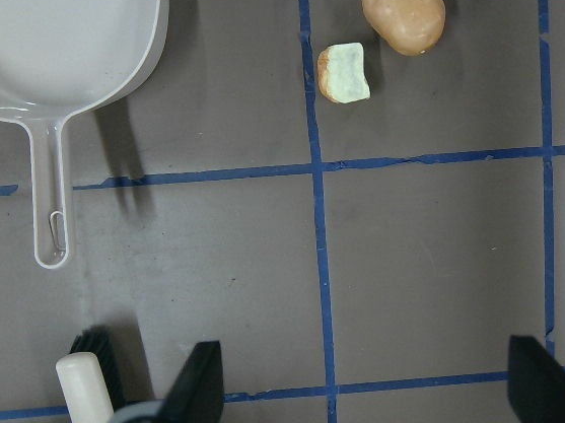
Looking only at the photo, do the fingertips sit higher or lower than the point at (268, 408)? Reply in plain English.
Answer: The fingertips are higher in the photo.
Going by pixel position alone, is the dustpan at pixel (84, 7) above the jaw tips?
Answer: Yes.
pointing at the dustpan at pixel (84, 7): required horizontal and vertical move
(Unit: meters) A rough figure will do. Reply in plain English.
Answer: 0.25 m left and 0.19 m up.
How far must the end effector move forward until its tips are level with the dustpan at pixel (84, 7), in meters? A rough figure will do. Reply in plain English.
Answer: That'd be 0.32 m.
